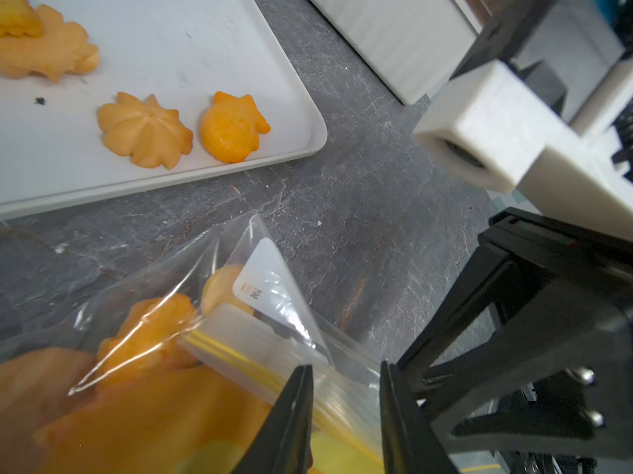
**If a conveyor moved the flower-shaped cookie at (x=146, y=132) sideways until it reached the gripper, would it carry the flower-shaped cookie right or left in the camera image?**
right

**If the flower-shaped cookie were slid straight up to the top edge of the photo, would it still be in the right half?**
no

